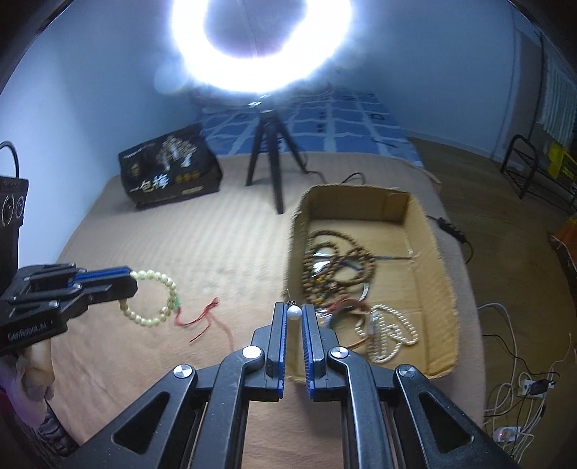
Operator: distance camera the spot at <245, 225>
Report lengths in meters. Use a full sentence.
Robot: From the viewpoint of this photo, the spot at <245, 225> is 0.374 meters away.
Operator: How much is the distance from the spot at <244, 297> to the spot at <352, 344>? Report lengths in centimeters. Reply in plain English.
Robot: Straight-line distance, the spot at <244, 297> to the spot at <352, 344>: 14.8 centimeters.
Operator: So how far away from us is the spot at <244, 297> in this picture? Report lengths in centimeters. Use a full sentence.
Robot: The depth of the spot at <244, 297> is 28.5 centimeters.
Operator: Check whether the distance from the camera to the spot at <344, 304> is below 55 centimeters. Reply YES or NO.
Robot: YES.
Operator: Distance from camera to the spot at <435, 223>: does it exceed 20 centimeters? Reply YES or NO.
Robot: YES.
